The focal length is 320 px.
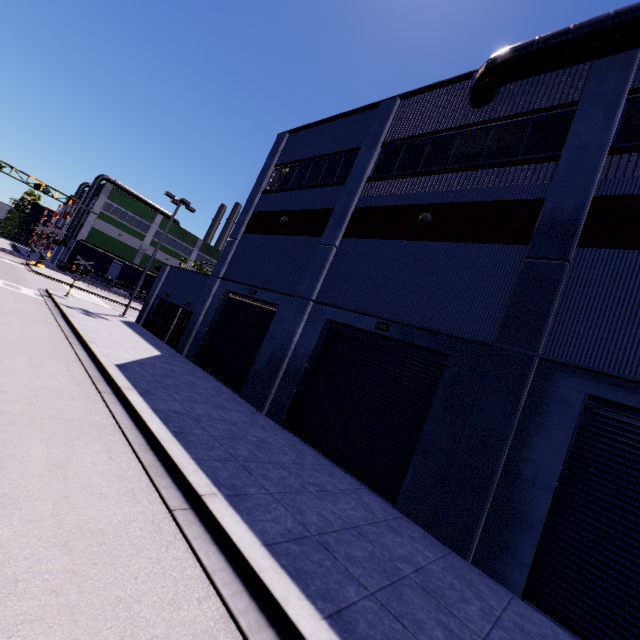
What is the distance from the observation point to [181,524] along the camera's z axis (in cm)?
470

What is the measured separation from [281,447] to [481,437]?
5391mm

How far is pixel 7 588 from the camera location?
9.73 ft

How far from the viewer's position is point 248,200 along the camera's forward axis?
776 inches

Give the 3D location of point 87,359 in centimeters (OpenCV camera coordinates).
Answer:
(-774, 132, 1066)

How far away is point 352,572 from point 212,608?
2.23 meters

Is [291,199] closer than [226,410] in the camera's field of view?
No

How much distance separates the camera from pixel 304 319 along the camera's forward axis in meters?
13.1

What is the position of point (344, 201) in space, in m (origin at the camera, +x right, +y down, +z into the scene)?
(1.07, -5.18, 14.00)

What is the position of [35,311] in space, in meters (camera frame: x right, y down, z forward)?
(-13.17, -0.39, 14.81)

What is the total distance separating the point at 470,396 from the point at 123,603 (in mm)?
7873

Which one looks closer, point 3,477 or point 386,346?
point 3,477

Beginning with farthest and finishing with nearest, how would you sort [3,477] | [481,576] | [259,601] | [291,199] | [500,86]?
[291,199] > [500,86] > [481,576] > [3,477] > [259,601]

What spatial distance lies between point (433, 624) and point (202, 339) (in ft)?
51.8

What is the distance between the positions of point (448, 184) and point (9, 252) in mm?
49963

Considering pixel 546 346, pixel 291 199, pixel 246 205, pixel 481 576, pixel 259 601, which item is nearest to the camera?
pixel 259 601

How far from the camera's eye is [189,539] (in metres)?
4.47

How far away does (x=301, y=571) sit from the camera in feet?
14.6

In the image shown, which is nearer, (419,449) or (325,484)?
(325,484)

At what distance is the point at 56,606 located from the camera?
9.80 ft

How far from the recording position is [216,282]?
18.6 metres

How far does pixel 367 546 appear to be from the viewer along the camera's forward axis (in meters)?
5.89

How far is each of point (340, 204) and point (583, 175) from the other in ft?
27.5
